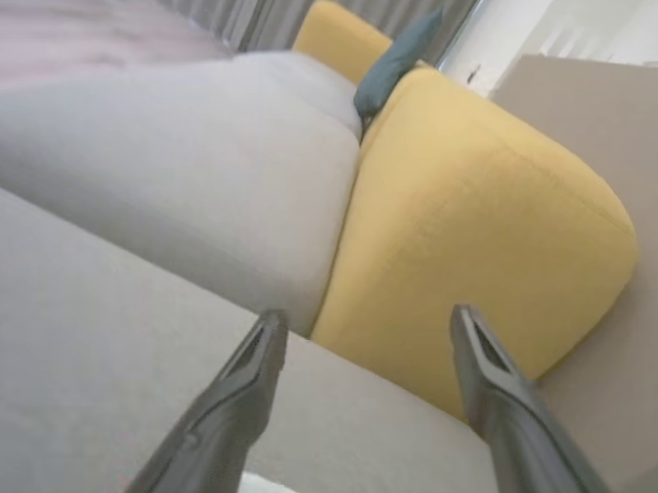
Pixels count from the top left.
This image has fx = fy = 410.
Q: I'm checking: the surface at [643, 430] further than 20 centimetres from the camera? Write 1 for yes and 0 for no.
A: 1
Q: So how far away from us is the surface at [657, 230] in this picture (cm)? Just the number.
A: 52.1
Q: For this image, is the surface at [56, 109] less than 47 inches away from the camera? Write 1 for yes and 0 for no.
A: 1
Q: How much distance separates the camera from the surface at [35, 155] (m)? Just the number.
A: 0.566
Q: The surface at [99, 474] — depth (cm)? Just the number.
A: 24.5
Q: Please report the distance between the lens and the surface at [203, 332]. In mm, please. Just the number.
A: 390
